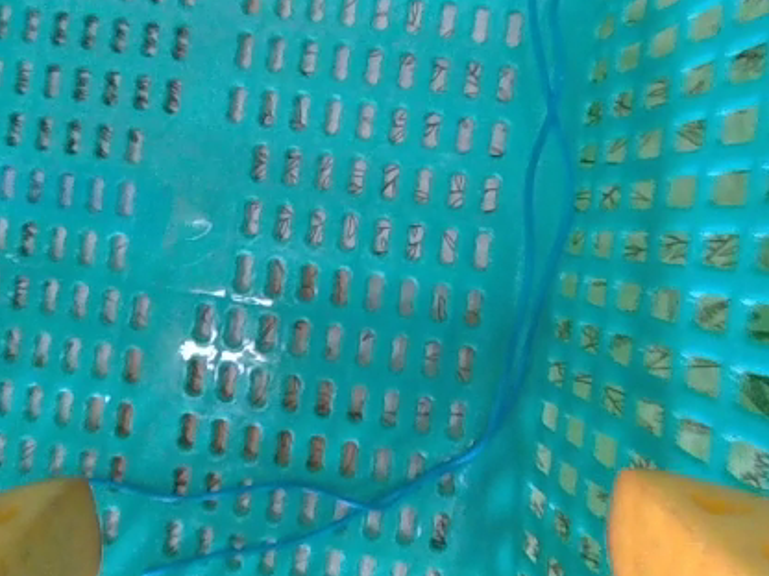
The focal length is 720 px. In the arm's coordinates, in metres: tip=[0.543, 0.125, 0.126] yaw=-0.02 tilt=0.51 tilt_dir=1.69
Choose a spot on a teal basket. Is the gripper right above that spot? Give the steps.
Teal basket: pixel (189, 239)
Going straight down, the gripper lands at: (379, 390)
Gap right in the image ≈ -0.051 m
Gap up in the image ≈ 0.042 m
Image right, in the arm's axes = (cos(yaw), sin(yaw)) = (cos(-0.02), sin(-0.02)) = (1.000, -0.020)
Image up, in the arm's axes = (-sin(yaw), cos(yaw)) = (0.020, 1.000)
Move = gap right × image right + gap up × image up = -0.051 × (1.000, -0.020) + 0.042 × (0.020, 1.000) = (-0.050, 0.043) m
Target = tip + move = (0.543, 0.125) + (-0.050, 0.043) = (0.493, 0.168) m
Length of the move = √((-0.050)² + 0.043²) = 0.066 m
Lined up (within 0.02 m)? 0.066 ≥ 0.02, so no
